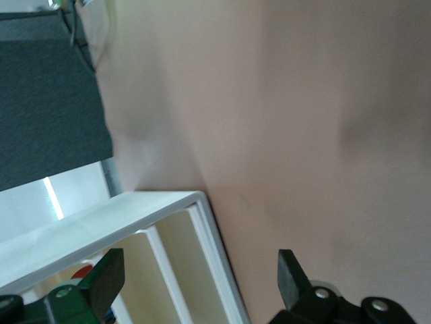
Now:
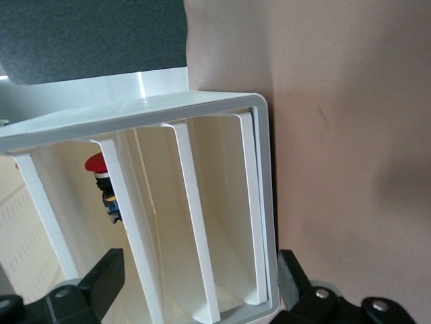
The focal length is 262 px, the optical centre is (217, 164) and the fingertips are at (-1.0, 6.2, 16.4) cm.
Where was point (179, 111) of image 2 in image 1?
[150, 217]
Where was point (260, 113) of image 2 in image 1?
[203, 203]
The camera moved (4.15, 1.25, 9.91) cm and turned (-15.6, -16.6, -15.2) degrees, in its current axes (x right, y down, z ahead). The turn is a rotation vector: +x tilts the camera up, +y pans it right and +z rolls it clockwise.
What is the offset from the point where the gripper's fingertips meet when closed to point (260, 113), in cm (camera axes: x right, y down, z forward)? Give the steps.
Match in image 1: (203, 203)
Lens distortion: small
Without the rotation = (203, 203) rotated by (15.6, 16.6, 15.2) degrees = (279, 137)
Parallax in y = 137 - 113 = 24 px
Pixels from centre = 137 - 164 = -27 px
Depth = (focal length * move down - pixels from centre * move ahead) / parallax = (262 * 1.25 - (-27) * 9.91) / 24 = (327.5 - (-267.57)) / 24 = 595.07 / 24 = 24.8 cm
Right of the camera = (x - centre x) * depth / focal length = (260 - 217) * 24.8 / 262 = 4.1 cm
Down from the camera = (y - centre y) * depth / focal length = (113 - 164) * 24.8 / 262 = -4.8 cm
From the fingertips = (right, down, depth) - fingertips = (4.1, -4.8, 24.8) - (-1.0, 6.2, 16.4) = (5.1, -11.0, 8.4) cm
Between the fingers? no
